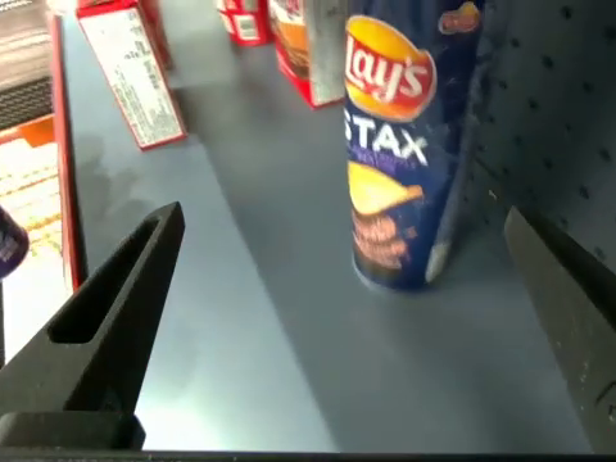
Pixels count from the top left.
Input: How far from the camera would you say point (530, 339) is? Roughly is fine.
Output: Approximately 29 cm.
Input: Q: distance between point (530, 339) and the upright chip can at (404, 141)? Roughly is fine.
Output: Approximately 18 cm.
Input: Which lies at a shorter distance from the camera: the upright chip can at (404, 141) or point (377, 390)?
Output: The upright chip can at (404, 141).
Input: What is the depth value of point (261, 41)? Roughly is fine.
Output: Approximately 54 cm.
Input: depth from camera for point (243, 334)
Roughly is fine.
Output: Approximately 30 cm.
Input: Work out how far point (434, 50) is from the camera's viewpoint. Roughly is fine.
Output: Approximately 16 cm.
